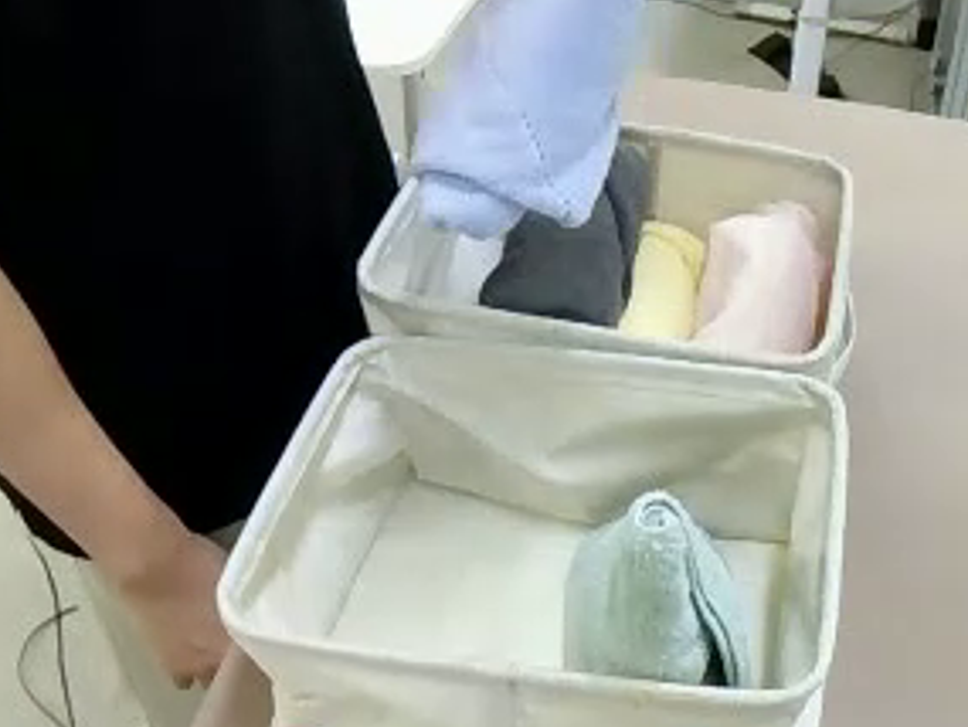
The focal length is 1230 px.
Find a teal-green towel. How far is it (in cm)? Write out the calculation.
Location: (653, 592)
Edges: (658, 490), (658, 681)
Span in the image = 681 - 490 = 191 px
Real span ~ 8.5 cm
Distance = focal length * real span / span in the image = 1230 * 8.5 / 191 = 54.7 cm
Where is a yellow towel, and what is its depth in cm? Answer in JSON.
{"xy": [664, 283], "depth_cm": 80.0}
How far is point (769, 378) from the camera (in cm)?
65.9
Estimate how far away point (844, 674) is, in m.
0.68
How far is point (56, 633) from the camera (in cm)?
169.4
